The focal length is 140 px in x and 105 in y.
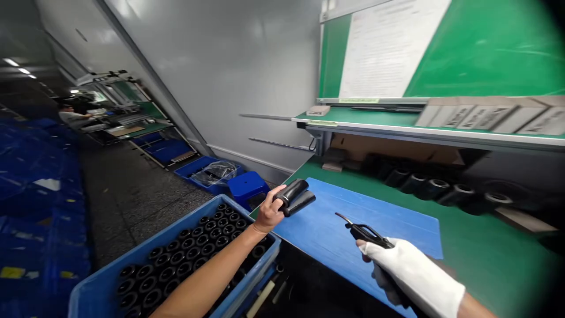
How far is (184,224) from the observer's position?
60.3 cm

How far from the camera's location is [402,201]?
22.43 inches

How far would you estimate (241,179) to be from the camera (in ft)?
4.262

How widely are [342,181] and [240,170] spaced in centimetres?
143.2

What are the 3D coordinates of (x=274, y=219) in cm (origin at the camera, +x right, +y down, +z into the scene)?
(-1.4, 20.4, 34.7)

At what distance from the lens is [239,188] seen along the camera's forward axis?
118.1cm

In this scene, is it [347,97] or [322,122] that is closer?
[322,122]

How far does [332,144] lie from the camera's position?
0.824m

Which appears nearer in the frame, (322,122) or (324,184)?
(322,122)

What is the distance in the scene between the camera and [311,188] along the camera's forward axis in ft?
2.152

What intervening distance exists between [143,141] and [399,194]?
3.865 meters

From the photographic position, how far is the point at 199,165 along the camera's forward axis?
7.365 ft

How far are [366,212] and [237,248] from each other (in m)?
0.465

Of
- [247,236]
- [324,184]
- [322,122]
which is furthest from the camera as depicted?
[324,184]

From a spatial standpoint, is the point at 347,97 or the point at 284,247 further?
the point at 284,247

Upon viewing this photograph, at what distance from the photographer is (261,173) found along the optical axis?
1603mm

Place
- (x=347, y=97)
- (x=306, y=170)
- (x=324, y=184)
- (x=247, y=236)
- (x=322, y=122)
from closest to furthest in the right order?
(x=247, y=236)
(x=322, y=122)
(x=347, y=97)
(x=324, y=184)
(x=306, y=170)

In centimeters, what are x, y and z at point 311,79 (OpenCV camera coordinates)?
(14.8, -49.6, 64.7)

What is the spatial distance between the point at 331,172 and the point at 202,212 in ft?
2.295

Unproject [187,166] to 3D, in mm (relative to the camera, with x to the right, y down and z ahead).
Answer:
(-1528, 169, 2262)

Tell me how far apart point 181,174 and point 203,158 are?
47.4cm

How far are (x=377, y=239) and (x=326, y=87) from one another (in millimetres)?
669

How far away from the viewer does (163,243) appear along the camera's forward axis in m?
0.561
